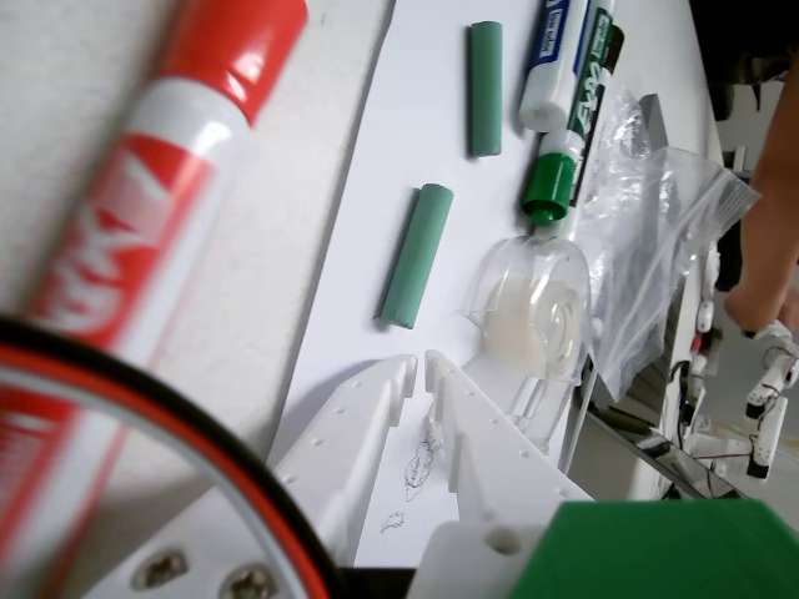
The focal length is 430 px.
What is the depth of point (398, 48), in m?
0.116
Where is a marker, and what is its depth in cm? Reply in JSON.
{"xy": [551, 86], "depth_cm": 16.1}
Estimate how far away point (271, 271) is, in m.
0.096
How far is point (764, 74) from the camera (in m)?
0.671
